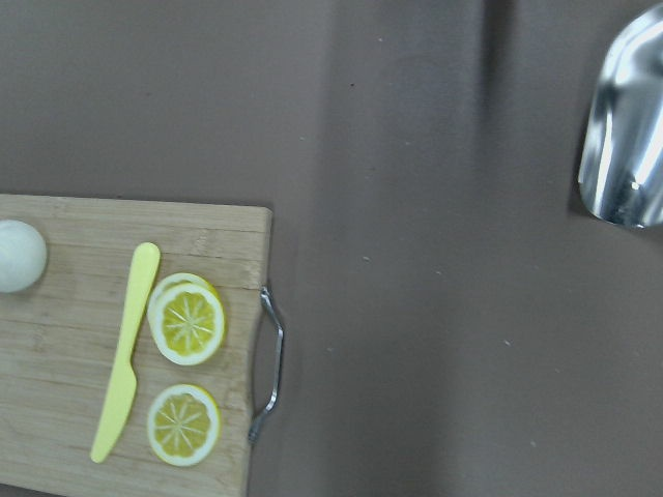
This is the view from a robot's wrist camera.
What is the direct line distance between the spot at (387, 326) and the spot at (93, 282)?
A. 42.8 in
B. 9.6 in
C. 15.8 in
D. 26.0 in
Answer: B
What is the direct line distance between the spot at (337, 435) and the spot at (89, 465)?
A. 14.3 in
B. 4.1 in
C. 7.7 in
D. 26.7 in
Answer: C
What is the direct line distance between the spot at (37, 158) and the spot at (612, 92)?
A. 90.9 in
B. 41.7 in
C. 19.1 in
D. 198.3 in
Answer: C
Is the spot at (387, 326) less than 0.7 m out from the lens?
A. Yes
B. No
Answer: A
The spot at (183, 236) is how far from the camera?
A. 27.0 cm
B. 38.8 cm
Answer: B
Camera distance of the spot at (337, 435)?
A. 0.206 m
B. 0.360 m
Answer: B
